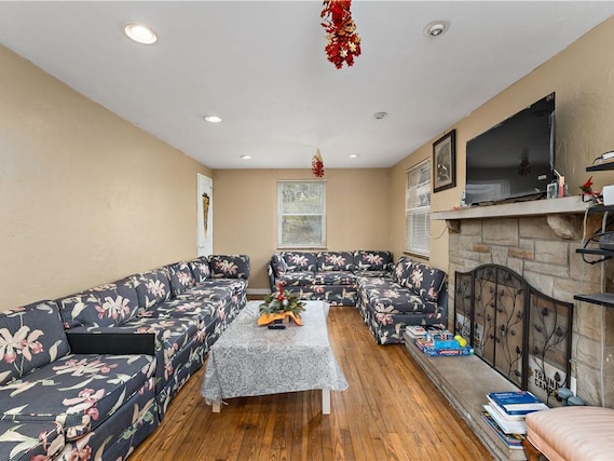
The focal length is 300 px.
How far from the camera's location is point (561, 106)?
1.97 m

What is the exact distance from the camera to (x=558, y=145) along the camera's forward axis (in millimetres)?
2010

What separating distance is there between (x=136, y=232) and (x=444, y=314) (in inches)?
140

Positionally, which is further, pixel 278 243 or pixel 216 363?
pixel 278 243

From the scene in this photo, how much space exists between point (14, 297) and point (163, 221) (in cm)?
207

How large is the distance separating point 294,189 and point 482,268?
385 cm

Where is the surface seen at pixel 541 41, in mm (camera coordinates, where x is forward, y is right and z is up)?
(1843, 1408, 1138)

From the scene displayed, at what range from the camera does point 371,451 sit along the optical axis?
5.97ft

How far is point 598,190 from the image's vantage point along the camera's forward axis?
5.69ft

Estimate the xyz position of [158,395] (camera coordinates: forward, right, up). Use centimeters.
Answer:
(205, -103, -114)

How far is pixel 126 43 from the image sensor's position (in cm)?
179

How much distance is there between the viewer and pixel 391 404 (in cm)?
230

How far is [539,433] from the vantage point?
1.49m

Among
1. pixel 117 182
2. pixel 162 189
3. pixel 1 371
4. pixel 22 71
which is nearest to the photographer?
pixel 1 371

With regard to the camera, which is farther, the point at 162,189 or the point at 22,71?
the point at 162,189

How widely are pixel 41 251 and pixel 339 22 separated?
2430mm

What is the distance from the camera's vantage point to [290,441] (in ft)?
6.23

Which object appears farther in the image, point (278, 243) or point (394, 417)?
point (278, 243)

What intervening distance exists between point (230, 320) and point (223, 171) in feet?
10.1

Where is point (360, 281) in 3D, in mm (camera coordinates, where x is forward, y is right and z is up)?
(4682, 830, -790)

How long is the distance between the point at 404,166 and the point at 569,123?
10.5 feet

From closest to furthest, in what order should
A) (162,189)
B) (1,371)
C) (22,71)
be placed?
(1,371)
(22,71)
(162,189)

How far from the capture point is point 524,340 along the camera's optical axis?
213 centimetres
